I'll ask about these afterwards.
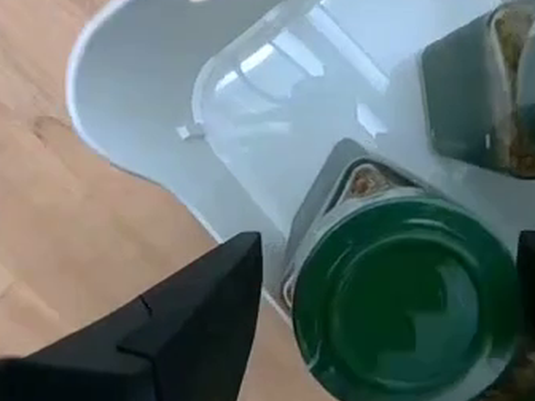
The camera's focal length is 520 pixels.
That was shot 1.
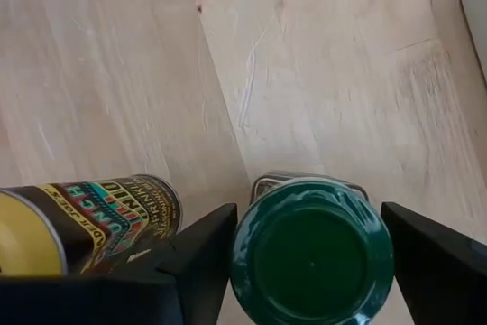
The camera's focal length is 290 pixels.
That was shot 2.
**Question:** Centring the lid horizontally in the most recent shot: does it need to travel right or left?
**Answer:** right

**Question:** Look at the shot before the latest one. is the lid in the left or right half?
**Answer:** right

